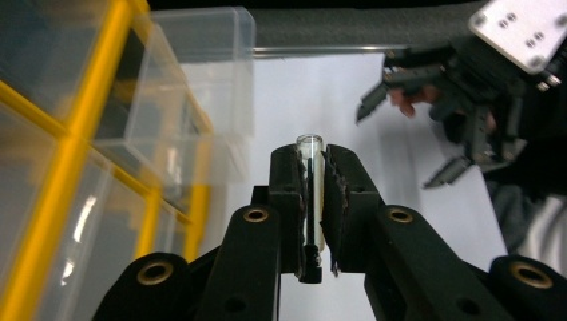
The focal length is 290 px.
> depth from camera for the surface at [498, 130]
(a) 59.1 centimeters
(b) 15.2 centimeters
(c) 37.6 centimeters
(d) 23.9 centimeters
(d)
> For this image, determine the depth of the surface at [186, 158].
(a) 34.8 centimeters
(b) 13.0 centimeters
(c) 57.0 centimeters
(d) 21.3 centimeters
(d)
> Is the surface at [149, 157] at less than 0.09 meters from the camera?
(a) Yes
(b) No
(b)
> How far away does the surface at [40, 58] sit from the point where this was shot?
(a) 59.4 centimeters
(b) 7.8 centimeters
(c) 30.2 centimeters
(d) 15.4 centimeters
(d)
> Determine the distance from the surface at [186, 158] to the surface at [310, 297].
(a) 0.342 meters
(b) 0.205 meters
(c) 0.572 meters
(b)
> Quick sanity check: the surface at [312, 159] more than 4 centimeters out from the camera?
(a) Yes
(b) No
(a)
